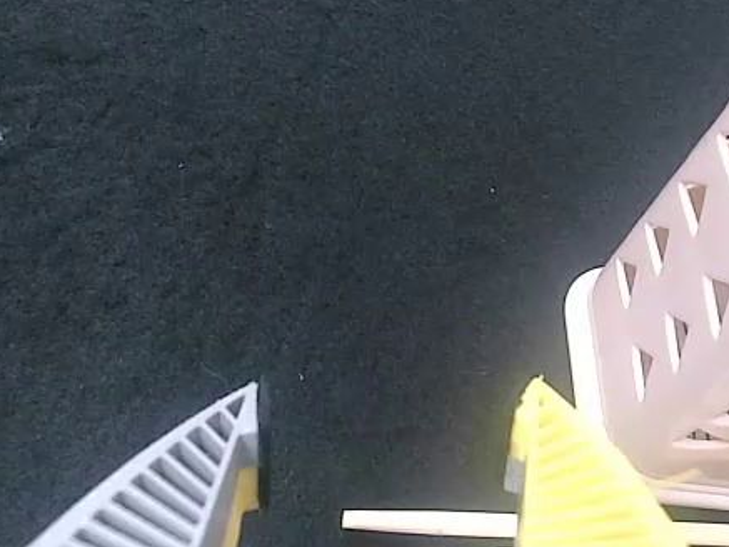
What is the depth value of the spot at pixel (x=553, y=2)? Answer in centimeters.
32.0 centimeters
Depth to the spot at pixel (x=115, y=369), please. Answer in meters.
0.196 meters
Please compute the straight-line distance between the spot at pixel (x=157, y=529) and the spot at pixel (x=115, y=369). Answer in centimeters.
11.4 centimeters
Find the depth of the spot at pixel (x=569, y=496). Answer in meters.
0.095 meters
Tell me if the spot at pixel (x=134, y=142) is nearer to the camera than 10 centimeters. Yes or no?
no
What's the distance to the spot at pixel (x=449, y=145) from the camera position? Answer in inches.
10.3 inches
